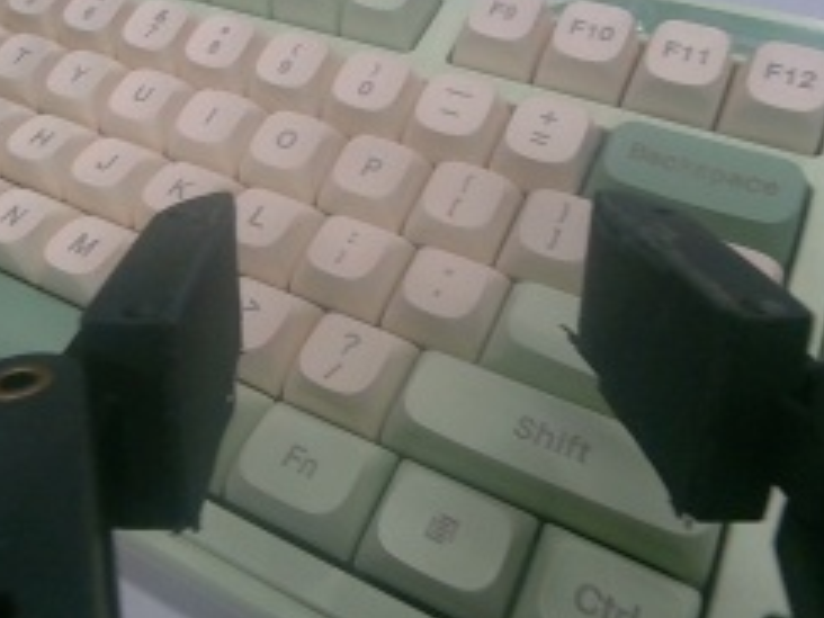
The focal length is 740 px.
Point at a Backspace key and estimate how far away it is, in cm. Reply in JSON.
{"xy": [700, 184], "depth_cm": 12.9}
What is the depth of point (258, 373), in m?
0.124
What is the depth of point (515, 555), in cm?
10.2
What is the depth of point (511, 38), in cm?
15.2
